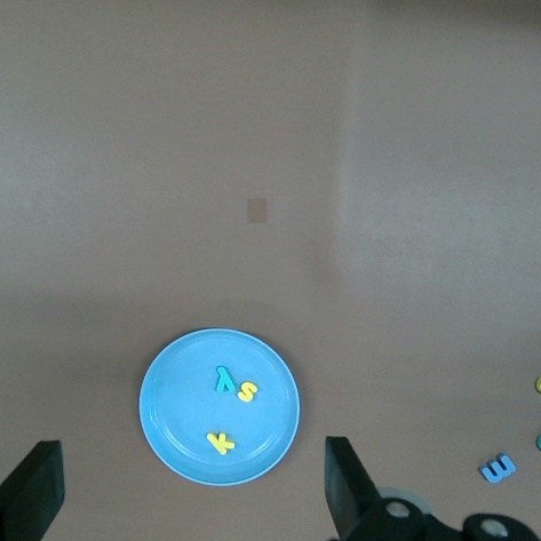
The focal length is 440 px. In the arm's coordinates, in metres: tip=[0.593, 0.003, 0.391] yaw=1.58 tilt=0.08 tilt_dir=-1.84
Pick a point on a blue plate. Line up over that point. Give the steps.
Blue plate: pixel (187, 405)
Where the gripper would land: (239, 307)
Gap right in the image ~ -0.069 m
Gap up in the image ~ -0.123 m
Image right, in the arm's axes = (cos(yaw), sin(yaw)) = (cos(1.58), sin(1.58)) = (-0.009, 1.000)
Image up, in the arm's axes = (-sin(yaw), cos(yaw)) = (-1.000, -0.009)
Move = gap right * image right + gap up * image up = -0.069 * (-0.009, 1.000) + (-0.123) * (-1.000, -0.009) = (0.124, -0.068) m
Goal = tip + move = (0.593, 0.003) + (0.124, -0.068) = (0.717, -0.065) m
Distance to move = sqrt(0.124**2 + (-0.068)**2) = 0.141 m
Lined up before moving (within 0.02 m)? 0.141 >= 0.02, so no
